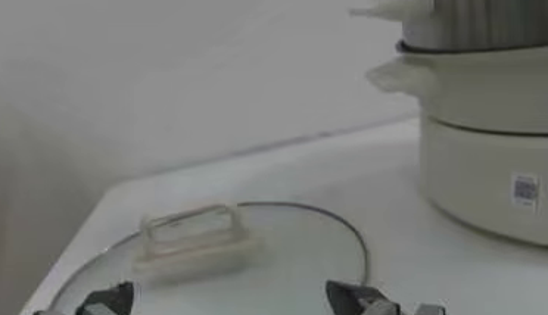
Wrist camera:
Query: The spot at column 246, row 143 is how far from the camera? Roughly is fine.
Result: Around 767 millimetres.
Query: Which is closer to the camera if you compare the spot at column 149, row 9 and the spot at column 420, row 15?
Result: The spot at column 420, row 15.
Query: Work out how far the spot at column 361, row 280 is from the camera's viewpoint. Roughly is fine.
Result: Around 375 millimetres.
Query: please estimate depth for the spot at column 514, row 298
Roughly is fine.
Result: Around 328 millimetres.
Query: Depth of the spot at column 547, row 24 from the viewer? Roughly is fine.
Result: Around 312 millimetres.
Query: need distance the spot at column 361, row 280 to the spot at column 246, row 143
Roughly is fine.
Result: Around 423 millimetres.
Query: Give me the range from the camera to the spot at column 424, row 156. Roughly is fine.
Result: Around 450 millimetres.
